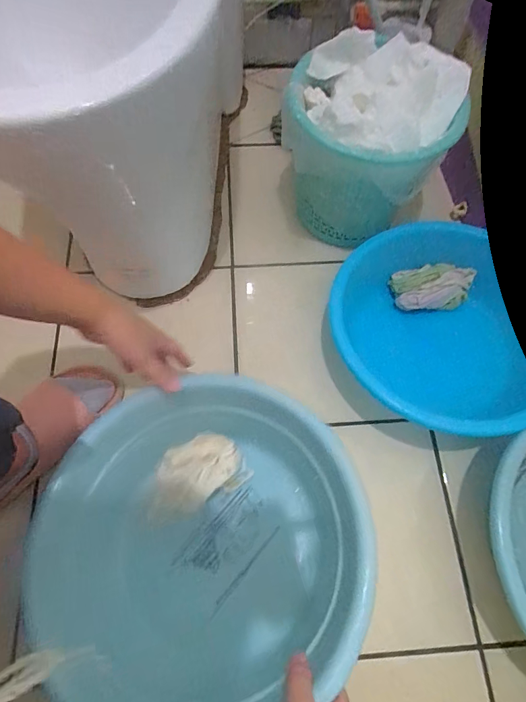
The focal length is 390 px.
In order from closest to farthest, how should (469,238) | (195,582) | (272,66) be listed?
1. (195,582)
2. (469,238)
3. (272,66)

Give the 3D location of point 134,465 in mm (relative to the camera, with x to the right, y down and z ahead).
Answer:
(-178, 159, 546)

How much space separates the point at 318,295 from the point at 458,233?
0.865 ft

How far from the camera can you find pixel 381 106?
535mm

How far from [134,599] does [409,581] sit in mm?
446

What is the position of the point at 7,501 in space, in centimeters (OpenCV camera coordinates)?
(-36.9, 21.7, 56.7)

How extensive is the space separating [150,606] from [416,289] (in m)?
0.62

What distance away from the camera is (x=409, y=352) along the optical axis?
689 millimetres

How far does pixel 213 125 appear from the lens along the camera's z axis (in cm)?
80.7

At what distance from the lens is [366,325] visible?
25.64 inches

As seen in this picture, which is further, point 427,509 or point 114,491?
point 427,509

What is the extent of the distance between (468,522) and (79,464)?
1.988ft

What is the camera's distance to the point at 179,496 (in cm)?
52.4

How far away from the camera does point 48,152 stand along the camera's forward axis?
39.2 cm

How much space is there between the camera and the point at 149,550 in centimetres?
53.4

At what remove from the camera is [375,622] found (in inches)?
25.61

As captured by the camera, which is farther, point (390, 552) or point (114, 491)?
point (390, 552)

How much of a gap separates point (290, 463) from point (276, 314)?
33.6cm

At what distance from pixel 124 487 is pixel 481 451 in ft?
1.91

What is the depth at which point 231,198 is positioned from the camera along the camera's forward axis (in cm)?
88.2

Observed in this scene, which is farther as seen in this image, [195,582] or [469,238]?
[469,238]

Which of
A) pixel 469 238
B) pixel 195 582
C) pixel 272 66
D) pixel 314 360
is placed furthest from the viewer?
pixel 272 66

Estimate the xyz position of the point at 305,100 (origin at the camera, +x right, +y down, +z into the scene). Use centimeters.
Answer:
(6.5, -38.2, 60.1)
